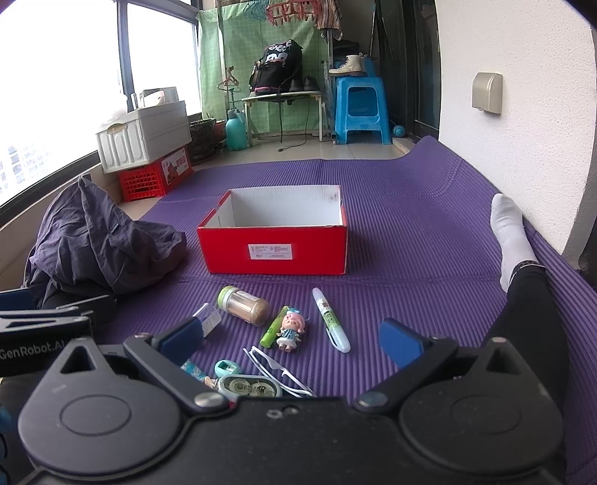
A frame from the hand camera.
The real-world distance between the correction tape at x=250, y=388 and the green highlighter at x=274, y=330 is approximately 10.7 centimetres.
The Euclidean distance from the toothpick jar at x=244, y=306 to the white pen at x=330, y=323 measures 13.5 centimetres.
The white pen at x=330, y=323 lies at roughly 40.8 centimetres from the camera.
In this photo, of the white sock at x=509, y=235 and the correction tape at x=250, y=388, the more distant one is the white sock.
